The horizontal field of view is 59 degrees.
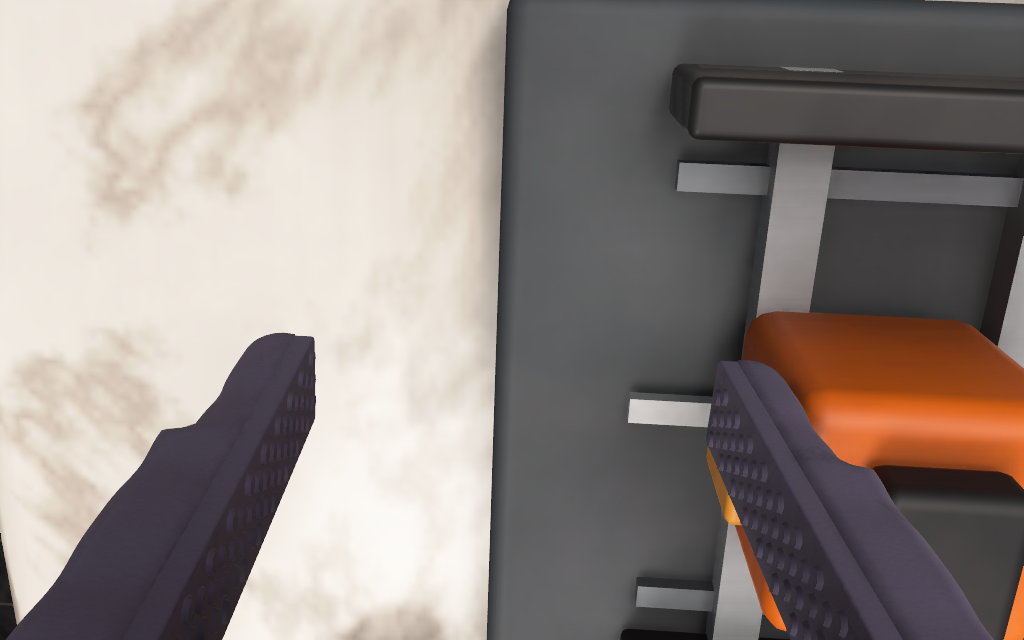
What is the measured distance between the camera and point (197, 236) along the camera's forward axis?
0.229 m

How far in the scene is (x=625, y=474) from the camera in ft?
0.727

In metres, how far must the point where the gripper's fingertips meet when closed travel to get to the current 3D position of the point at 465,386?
0.073

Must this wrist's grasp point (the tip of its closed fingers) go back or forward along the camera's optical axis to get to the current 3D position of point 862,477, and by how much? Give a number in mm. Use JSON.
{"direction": "back", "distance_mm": 41}

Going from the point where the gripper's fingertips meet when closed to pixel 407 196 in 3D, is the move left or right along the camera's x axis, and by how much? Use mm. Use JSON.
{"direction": "left", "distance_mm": 26}

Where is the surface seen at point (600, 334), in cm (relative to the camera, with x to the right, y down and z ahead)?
(2.0, 0.3, 21.0)

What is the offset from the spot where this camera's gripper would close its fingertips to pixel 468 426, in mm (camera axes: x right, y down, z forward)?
(-12, 16, 75)

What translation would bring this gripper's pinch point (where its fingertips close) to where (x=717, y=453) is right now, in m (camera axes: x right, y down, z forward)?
(0.036, 0.011, -0.005)

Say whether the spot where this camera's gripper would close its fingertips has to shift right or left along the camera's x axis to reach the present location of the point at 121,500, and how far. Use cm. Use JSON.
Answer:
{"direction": "left", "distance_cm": 4.8}

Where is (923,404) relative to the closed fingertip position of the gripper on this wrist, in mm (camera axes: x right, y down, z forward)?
(69, 2, -13)

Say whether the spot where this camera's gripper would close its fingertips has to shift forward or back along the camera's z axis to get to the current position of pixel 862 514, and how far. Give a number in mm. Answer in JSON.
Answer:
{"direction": "back", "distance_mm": 50}

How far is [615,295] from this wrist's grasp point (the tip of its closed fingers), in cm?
4.9

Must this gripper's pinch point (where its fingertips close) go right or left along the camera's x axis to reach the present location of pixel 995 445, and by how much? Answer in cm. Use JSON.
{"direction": "right", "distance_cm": 8.1}

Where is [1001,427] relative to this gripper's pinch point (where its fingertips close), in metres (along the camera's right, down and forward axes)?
(0.082, 0.005, -0.015)

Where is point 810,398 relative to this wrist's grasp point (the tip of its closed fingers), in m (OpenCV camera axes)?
(0.051, 0.001, -0.011)

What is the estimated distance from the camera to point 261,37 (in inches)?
8.35

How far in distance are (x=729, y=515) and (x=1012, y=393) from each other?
54 mm

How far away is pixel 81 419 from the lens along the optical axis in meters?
0.249

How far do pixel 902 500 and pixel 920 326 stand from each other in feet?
0.188

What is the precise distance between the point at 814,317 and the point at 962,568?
6.1 cm
